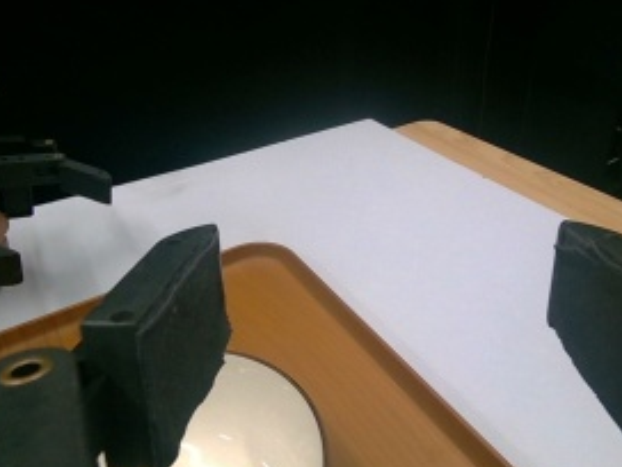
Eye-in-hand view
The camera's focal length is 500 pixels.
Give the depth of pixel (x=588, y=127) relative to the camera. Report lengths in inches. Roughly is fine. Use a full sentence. Measured from the camera, pixel (x=588, y=127) is 57 inches away.
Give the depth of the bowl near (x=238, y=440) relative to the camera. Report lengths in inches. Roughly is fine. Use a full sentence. Measured from the camera, the bowl near (x=238, y=440) is 9 inches away.
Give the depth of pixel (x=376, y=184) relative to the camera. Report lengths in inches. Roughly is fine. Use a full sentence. Measured from the camera, pixel (x=376, y=184) is 19 inches away.
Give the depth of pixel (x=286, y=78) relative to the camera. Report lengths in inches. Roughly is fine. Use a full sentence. Measured from the camera, pixel (x=286, y=78) is 47 inches away.
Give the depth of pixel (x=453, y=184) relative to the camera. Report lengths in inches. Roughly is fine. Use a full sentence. Measured from the camera, pixel (x=453, y=184) is 19 inches away.
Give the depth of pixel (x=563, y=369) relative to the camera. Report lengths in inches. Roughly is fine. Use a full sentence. Measured from the camera, pixel (x=563, y=369) is 11 inches away.
